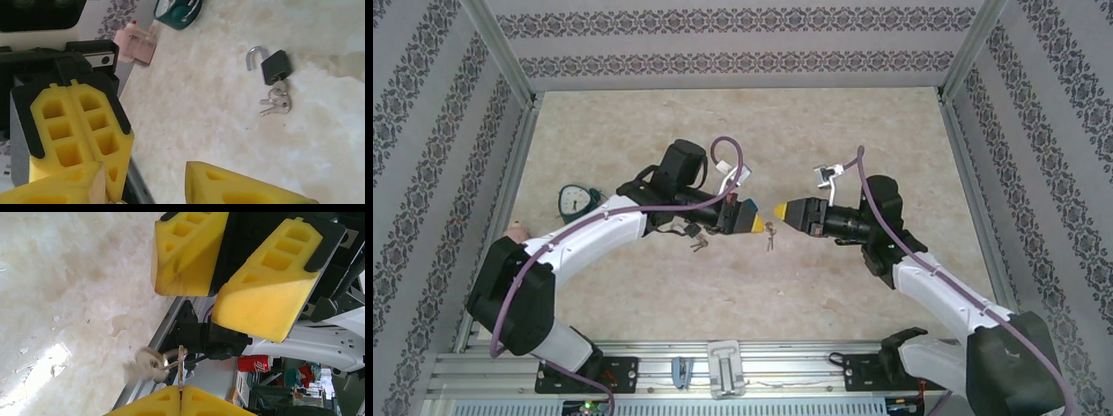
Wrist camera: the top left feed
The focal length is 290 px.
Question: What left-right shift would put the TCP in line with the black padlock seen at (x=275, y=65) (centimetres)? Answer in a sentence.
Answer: The sideways correction needed to align the end effector with the black padlock seen at (x=275, y=65) is 14.4 centimetres to the right.

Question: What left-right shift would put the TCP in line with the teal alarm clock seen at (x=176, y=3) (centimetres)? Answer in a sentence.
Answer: The sideways correction needed to align the end effector with the teal alarm clock seen at (x=176, y=3) is 5.9 centimetres to the right.

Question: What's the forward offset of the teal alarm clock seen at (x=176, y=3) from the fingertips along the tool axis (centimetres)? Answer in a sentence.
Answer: The teal alarm clock seen at (x=176, y=3) lies ahead of the gripper tips, along the gripper axis, by 44.2 centimetres.

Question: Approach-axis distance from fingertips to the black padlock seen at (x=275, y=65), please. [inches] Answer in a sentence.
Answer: Only counting the approach direction, the black padlock seen at (x=275, y=65) is forward of the fingertip plane by 8.5 inches.

